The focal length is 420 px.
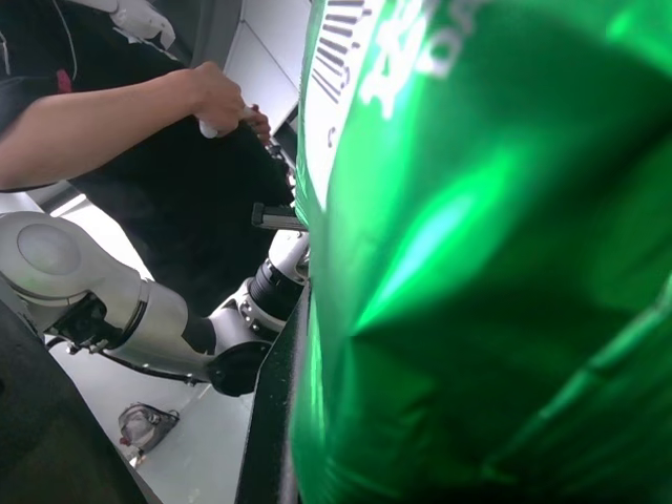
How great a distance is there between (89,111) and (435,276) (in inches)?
24.02

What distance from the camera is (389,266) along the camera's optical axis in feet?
0.199

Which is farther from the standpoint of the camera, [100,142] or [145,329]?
[100,142]

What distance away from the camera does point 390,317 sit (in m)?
0.057

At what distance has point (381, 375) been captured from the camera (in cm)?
5.8

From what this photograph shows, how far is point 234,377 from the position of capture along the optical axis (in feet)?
1.224

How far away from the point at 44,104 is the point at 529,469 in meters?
0.641

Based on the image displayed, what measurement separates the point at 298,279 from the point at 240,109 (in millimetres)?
442

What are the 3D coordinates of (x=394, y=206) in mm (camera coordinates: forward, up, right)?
(61, 6, 9)

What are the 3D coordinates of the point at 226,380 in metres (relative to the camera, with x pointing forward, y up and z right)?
(0.371, -0.118, -0.096)

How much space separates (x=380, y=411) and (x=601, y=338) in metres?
0.032

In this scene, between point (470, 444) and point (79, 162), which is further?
point (79, 162)

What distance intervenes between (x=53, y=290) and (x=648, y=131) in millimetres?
325

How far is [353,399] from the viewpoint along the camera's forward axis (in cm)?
5.9

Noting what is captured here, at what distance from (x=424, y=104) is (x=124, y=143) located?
2.009 ft

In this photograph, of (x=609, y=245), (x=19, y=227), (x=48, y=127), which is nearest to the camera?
(x=609, y=245)

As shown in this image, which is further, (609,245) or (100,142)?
(100,142)

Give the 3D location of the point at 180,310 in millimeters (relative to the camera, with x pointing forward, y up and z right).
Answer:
(355, -53, -132)

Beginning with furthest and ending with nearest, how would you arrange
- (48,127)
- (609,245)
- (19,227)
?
(48,127)
(19,227)
(609,245)

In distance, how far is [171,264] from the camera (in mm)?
867

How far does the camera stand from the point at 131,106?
563mm

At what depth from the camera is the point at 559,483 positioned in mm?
61

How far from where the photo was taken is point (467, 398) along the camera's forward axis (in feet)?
0.194
